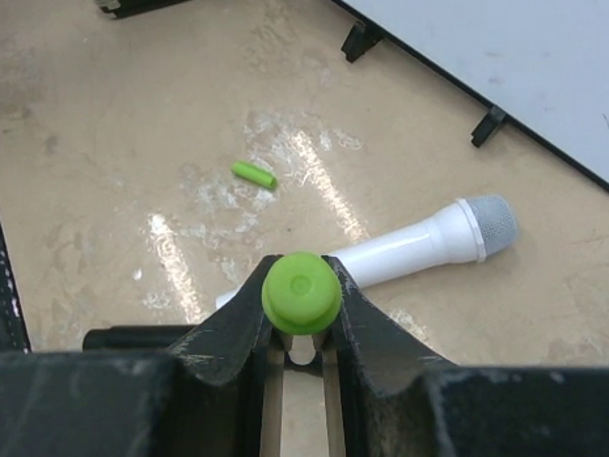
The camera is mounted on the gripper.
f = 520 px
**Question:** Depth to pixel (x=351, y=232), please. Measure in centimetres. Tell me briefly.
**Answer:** The range from the camera to pixel (x=351, y=232) is 43.0 centimeters.

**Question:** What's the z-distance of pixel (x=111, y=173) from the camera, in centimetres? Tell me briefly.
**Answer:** Pixel (x=111, y=173) appears at a camera distance of 49.4 centimeters.

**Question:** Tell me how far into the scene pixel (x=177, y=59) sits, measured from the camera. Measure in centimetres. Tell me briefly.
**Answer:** Measured from the camera, pixel (x=177, y=59) is 53.3 centimeters away.

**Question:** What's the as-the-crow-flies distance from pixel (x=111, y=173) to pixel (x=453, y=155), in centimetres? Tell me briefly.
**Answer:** From pixel (x=111, y=173) to pixel (x=453, y=155) it is 31.8 centimeters.

